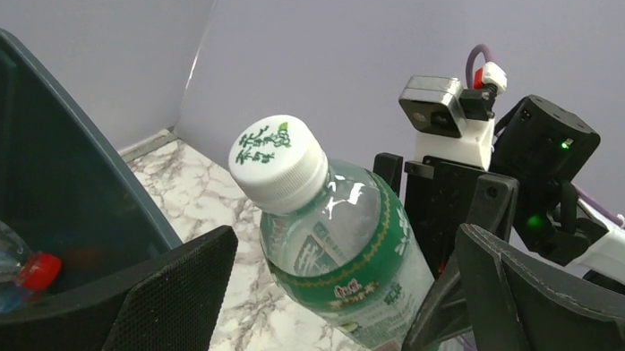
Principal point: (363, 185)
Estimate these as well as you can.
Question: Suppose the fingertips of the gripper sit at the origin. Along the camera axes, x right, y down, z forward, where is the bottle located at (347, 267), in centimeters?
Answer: (0.1, 1.3, -0.1)

